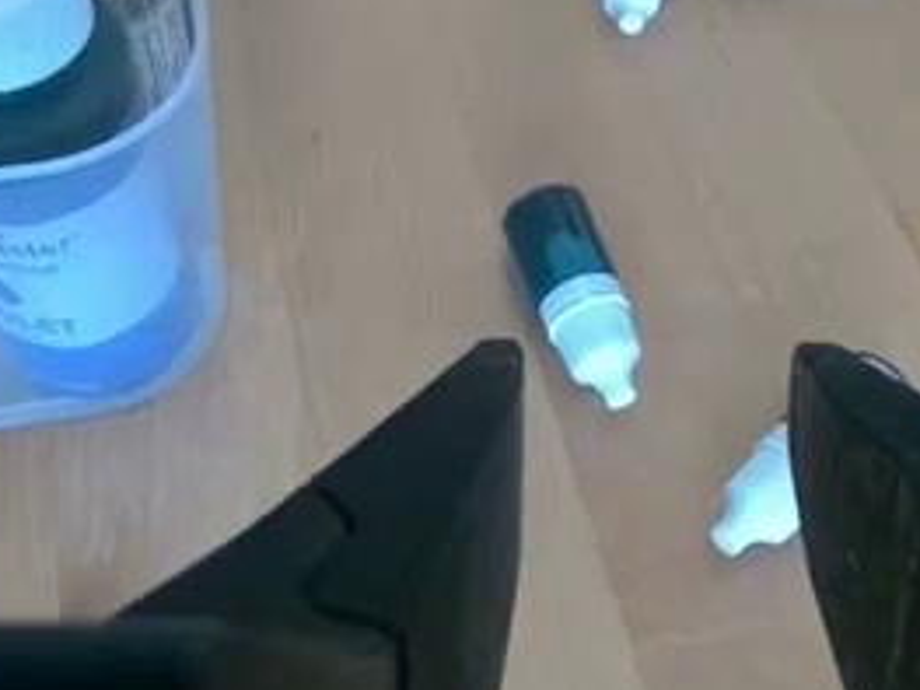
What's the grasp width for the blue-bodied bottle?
Roughly 2 cm

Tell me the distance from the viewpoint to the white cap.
Roughly 21 cm

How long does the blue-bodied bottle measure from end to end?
Roughly 5 cm

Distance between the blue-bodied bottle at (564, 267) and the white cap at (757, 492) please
Roughly 6 cm

